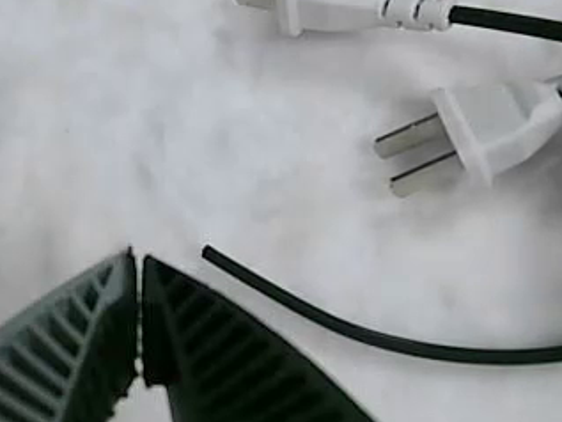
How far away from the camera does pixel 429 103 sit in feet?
0.565

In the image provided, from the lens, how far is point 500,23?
0.521ft

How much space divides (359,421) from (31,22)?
129 millimetres

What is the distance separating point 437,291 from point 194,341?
0.068m

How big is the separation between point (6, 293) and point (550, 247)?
0.362 feet

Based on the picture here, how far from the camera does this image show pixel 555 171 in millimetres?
168

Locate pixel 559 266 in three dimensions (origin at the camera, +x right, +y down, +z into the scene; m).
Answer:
(0.052, 0.010, 0.165)

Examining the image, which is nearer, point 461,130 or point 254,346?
point 254,346

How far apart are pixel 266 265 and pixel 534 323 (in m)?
0.051

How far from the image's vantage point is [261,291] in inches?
6.43

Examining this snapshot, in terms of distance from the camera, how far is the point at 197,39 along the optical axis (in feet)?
0.588

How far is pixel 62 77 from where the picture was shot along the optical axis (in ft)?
0.592

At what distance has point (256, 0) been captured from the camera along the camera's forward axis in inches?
6.98

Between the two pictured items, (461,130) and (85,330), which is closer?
(85,330)

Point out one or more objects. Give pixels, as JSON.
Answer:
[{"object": "black cable", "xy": [208, 256]}]

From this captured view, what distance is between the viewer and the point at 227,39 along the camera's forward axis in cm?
17.9

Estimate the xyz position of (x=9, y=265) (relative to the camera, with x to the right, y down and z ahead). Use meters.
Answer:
(-0.059, 0.012, 0.172)
